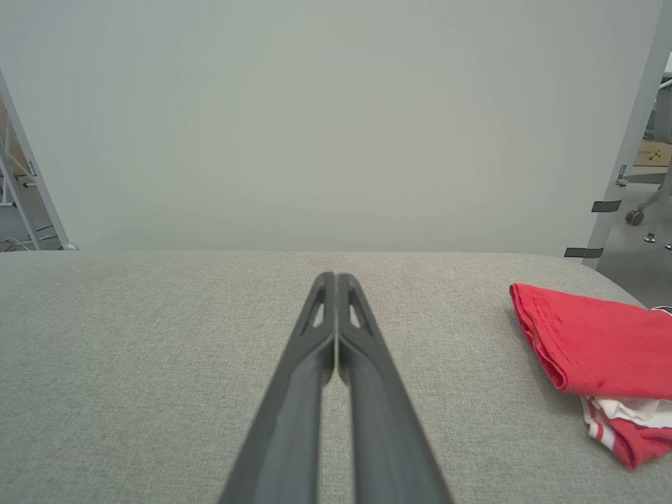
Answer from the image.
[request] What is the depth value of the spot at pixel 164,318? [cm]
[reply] Its depth is about 36.0 cm.
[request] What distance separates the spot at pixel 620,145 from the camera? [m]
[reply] Somewhere near 0.580 m.
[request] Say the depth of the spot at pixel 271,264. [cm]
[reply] Roughly 48.3 cm.
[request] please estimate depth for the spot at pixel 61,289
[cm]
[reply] Approximately 41.5 cm.
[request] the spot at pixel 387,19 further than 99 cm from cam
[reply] No.
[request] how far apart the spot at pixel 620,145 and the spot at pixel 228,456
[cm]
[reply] Estimated: 72.8 cm.
